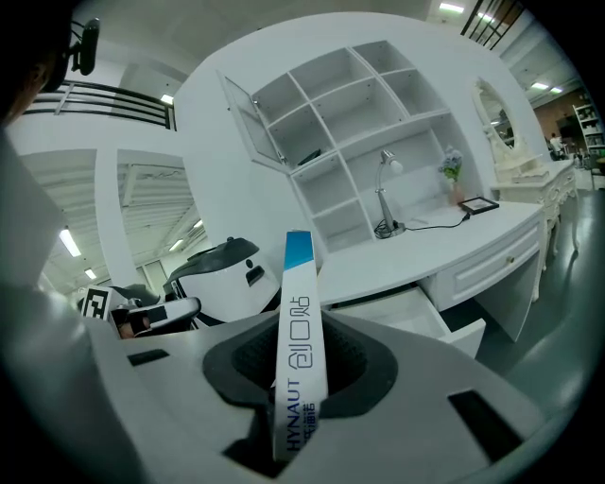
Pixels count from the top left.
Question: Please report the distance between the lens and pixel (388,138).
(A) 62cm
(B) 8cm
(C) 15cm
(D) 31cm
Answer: A

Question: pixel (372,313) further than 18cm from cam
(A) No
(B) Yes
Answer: B

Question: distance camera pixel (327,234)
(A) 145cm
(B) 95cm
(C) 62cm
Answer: B

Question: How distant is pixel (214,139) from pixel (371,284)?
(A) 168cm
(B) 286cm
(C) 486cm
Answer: A

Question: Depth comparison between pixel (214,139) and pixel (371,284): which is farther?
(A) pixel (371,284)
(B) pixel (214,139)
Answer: B

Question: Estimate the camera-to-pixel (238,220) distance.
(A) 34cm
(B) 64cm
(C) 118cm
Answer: C

